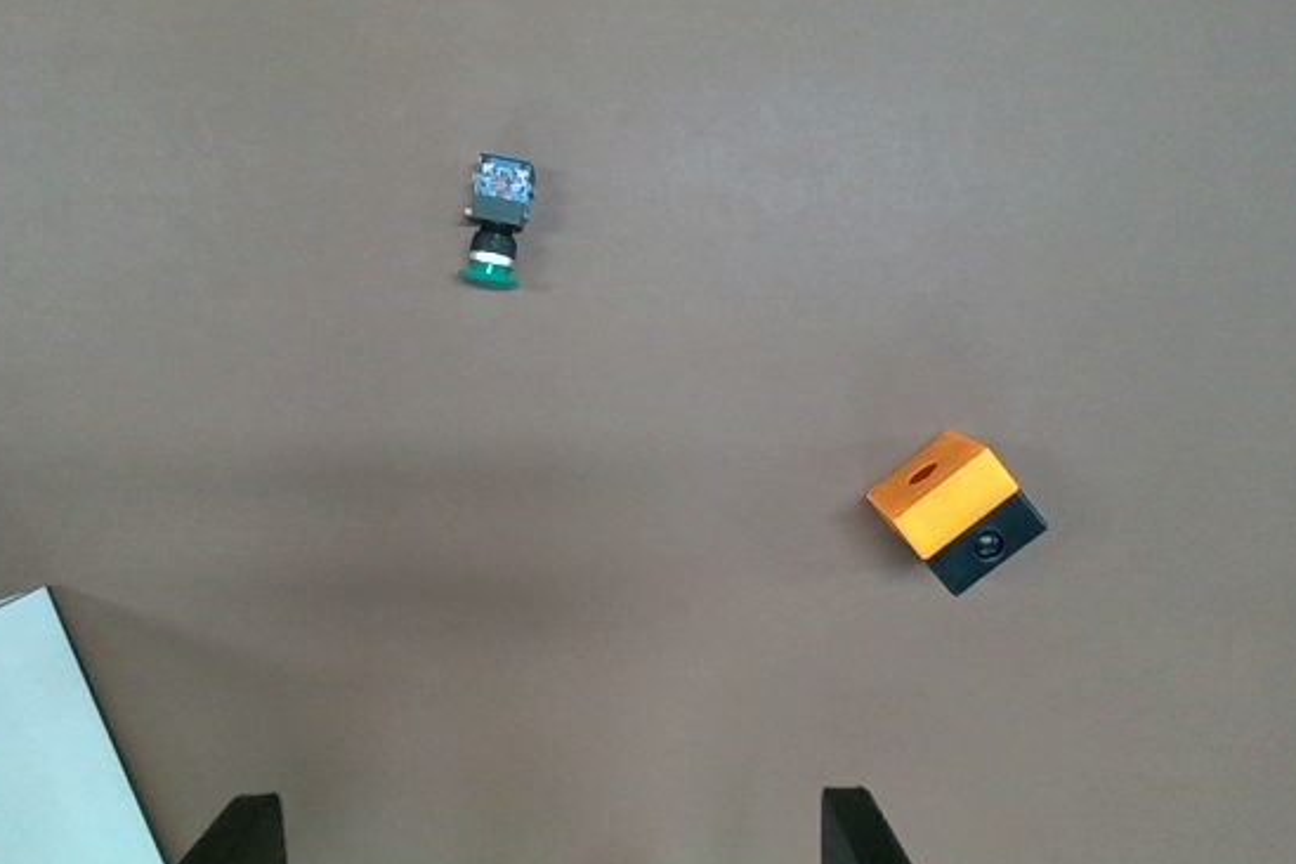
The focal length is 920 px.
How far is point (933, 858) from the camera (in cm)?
68.5
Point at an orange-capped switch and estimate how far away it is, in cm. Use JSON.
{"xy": [952, 499], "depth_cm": 55.5}
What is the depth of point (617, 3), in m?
0.572
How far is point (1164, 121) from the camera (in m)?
0.577
